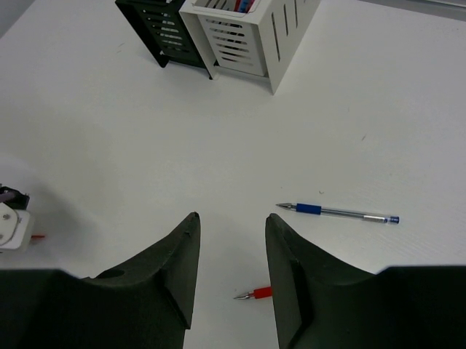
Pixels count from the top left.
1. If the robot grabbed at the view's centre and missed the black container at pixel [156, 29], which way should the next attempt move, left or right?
left
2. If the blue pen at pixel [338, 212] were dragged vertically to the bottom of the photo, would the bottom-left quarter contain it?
no
